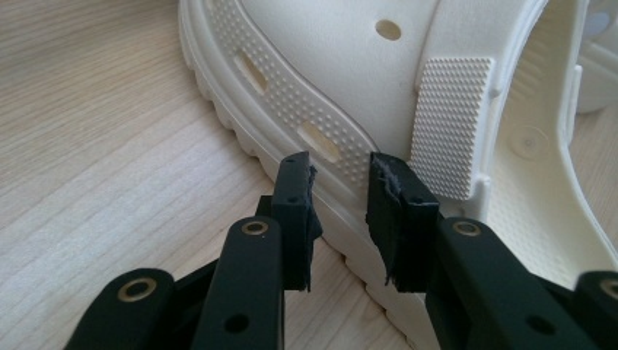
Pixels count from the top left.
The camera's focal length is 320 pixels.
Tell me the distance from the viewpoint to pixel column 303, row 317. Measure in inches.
5.2 in

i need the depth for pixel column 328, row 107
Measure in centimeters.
10.2 cm

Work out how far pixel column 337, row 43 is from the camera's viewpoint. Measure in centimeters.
9.8 cm

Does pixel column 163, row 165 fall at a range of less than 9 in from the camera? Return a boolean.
true

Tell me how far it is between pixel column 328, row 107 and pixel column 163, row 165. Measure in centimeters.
7.4 cm

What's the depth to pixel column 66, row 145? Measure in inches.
4.8 in

